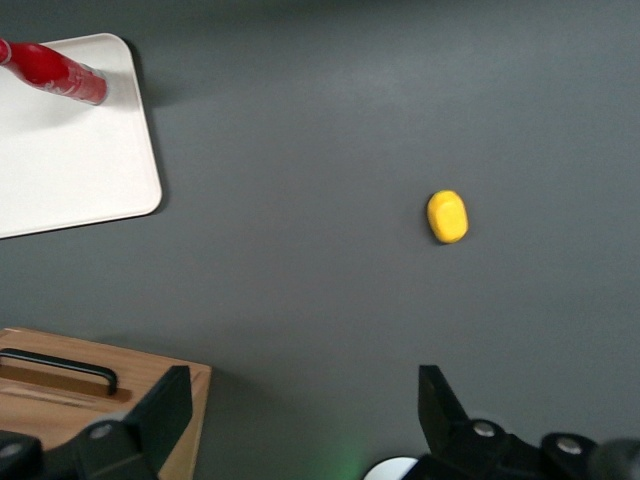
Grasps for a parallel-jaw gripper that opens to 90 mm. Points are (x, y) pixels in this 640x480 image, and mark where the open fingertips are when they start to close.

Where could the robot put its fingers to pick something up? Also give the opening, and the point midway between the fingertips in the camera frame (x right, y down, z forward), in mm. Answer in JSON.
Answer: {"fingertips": [[422, 223], [466, 208]], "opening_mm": 73, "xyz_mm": [189, -39, 607]}

